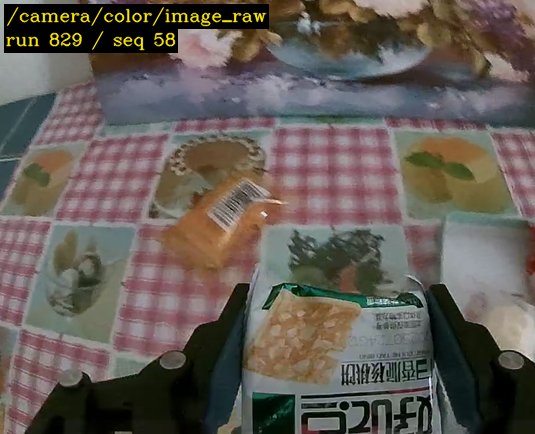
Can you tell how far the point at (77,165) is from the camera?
15.7 inches

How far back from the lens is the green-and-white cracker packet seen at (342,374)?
3.6 inches

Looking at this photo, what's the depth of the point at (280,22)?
12.5 inches

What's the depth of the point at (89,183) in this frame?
14.9 inches

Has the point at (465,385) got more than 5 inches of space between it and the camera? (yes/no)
no

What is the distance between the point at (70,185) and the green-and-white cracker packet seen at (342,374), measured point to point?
15.6 inches

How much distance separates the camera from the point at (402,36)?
12.0 inches

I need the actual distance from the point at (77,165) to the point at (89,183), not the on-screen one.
1.8 inches

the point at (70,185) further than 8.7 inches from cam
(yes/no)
yes

